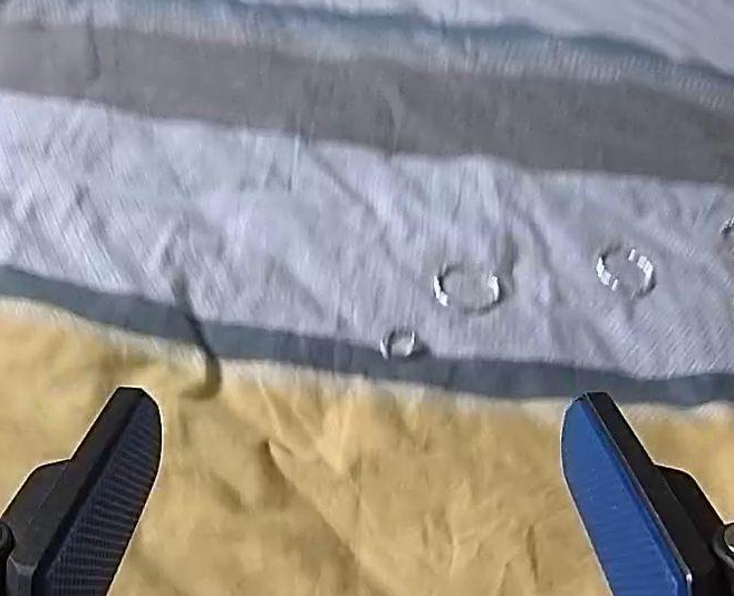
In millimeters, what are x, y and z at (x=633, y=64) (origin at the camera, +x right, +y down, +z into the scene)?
(268, -229, 624)

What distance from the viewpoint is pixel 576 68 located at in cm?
60.2

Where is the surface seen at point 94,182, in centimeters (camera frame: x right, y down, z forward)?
(-18.2, -7.4, 42.9)

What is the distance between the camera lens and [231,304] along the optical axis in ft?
1.230

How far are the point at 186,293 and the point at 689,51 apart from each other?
2.010 feet

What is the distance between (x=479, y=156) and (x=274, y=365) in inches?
9.33

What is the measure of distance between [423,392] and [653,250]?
0.653 feet

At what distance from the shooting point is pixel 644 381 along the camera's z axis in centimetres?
35.6

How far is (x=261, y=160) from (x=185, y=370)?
0.187m

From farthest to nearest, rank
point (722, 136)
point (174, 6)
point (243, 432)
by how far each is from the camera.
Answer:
1. point (174, 6)
2. point (722, 136)
3. point (243, 432)

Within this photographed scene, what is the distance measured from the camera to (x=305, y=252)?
1.341 ft

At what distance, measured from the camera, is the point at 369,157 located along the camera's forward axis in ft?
1.590

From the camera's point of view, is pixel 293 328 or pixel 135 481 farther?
pixel 293 328

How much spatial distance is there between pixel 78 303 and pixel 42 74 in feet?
0.935

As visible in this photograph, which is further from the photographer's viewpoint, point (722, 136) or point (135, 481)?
point (722, 136)

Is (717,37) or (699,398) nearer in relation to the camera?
(699,398)

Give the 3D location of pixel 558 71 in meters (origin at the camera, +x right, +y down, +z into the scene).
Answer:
(0.179, -0.207, 0.597)

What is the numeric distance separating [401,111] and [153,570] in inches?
15.47

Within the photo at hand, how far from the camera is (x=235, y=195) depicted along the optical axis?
440mm

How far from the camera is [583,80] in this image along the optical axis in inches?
23.11

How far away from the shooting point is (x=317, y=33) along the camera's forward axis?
24.61 inches

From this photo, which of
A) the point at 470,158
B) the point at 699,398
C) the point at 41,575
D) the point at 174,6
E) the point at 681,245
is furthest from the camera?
the point at 174,6

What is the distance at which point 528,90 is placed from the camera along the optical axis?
56.6 centimetres
